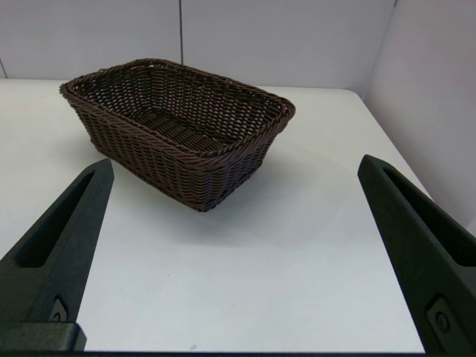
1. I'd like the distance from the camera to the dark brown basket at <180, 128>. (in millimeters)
Around 530 millimeters.
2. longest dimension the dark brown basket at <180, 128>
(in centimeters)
I make the dark brown basket at <180, 128> about 28.7 centimeters.
